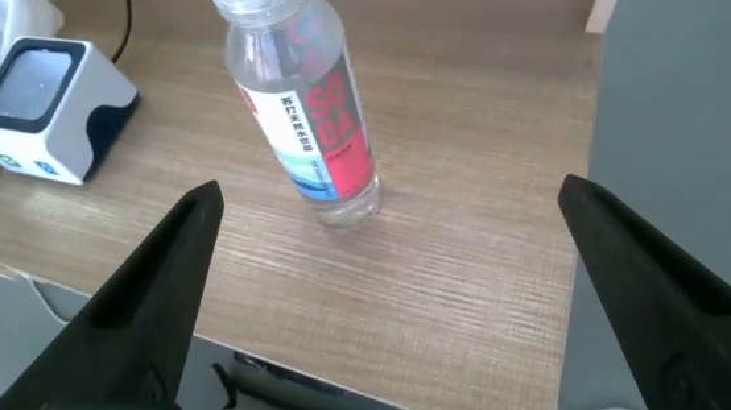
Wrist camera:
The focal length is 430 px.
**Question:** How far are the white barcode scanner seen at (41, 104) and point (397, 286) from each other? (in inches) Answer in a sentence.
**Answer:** The white barcode scanner seen at (41, 104) and point (397, 286) are 13.1 inches apart.

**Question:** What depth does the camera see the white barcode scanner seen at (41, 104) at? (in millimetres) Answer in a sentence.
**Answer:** Looking through the camera, the white barcode scanner seen at (41, 104) is about 357 millimetres away.

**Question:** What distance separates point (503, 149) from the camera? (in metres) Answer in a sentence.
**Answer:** Point (503, 149) sits 0.348 metres from the camera.

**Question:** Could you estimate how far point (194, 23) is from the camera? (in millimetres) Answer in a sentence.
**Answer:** Point (194, 23) is at a depth of 498 millimetres.

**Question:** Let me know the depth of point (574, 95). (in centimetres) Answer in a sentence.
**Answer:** Measured from the camera, point (574, 95) is 36.4 centimetres away.

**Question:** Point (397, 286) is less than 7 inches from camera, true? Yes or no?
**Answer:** no

